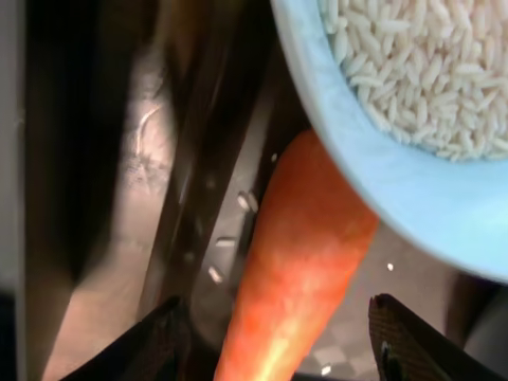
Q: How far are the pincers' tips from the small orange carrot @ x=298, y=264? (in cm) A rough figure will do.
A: 2 centimeters.
